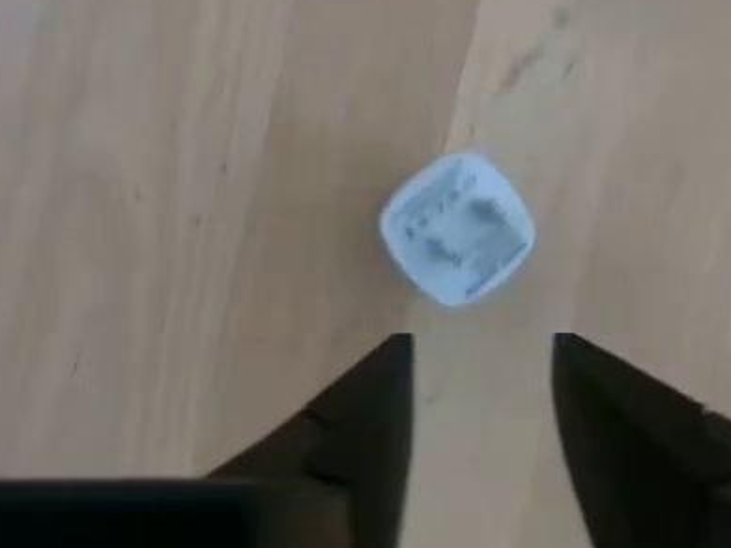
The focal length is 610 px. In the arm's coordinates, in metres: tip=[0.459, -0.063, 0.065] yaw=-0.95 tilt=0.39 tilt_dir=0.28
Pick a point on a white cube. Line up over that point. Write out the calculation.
White cube: at (458, 230)
Going straight down, the gripper lands at: (438, 326)
Offset right in the picture ≈ 0.000 m
Offset up in the picture ≈ 0.024 m
Picture right, in the arm's axes = (cos(yaw), sin(yaw)) = (cos(-0.95), sin(-0.95)) = (0.582, -0.813)
Picture up, in the arm's axes = (-sin(yaw), cos(yaw)) = (0.813, 0.582)
Move = offset right × picture right + offset up × picture up = 0.000 × (0.582, -0.813) + 0.024 × (0.813, 0.582) = (0.020, 0.014) m
Target = tip + move = (0.459, -0.063) + (0.020, 0.014) = (0.479, -0.049) m
Distance to move = √(0.020² + 0.014²) = 0.024 m
Lined up already (within 0.02 m)? 0.024 ≥ 0.02, so no
